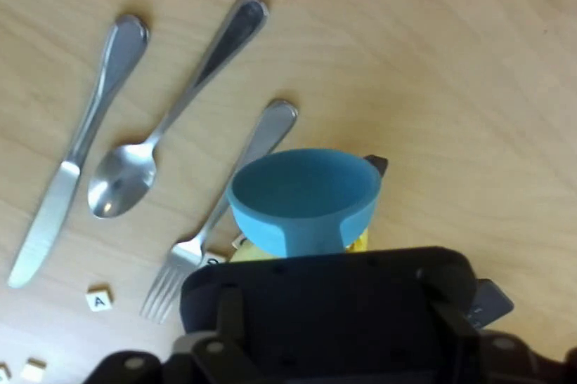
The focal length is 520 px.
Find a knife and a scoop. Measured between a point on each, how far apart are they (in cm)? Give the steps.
Knife: at (65, 179), depth ≈ 40.2 cm
Scoop: at (304, 186), depth ≈ 22.6 cm
Gap across the image ≈ 16.6 cm
Depth gap = 40.2 − 22.6 = 17.6 cm
Distance = √(gap across the image² + depth gap²) = √(16.6² + 17.6²) = 24.2 cm
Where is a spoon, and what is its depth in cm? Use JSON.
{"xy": [125, 177], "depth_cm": 39.4}
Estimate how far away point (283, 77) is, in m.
0.369
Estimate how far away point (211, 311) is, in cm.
16.1
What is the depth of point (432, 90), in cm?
37.5
